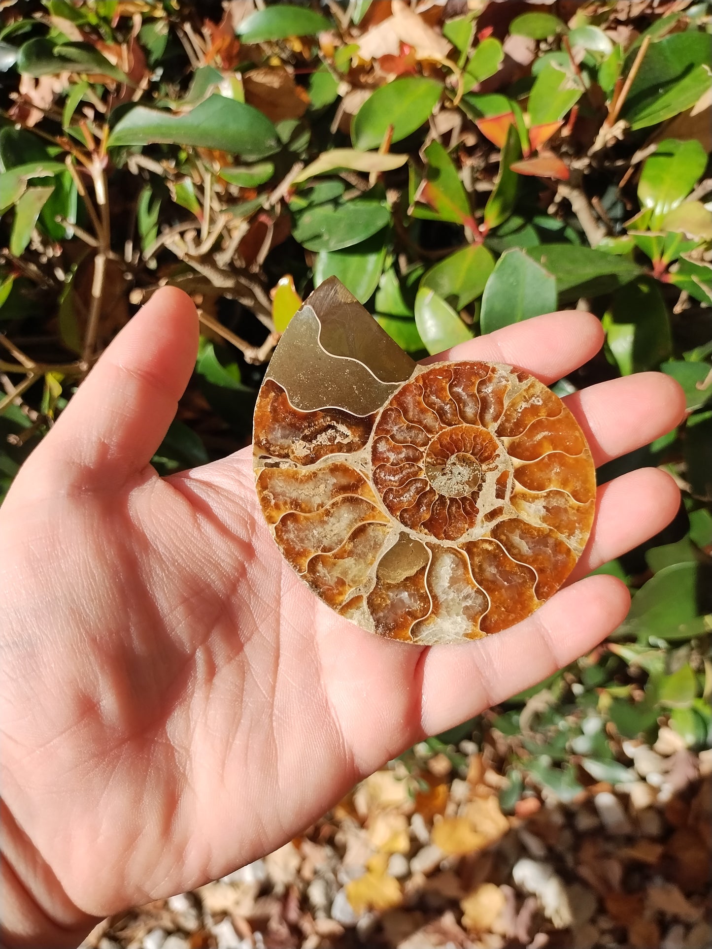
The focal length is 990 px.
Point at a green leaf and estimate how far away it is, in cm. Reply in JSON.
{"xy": [202, 129], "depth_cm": 28.2}
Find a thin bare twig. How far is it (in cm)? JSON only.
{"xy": [627, 84], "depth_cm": 28.0}
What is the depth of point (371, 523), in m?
0.300
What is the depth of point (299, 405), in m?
0.297
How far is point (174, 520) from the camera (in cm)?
29.5
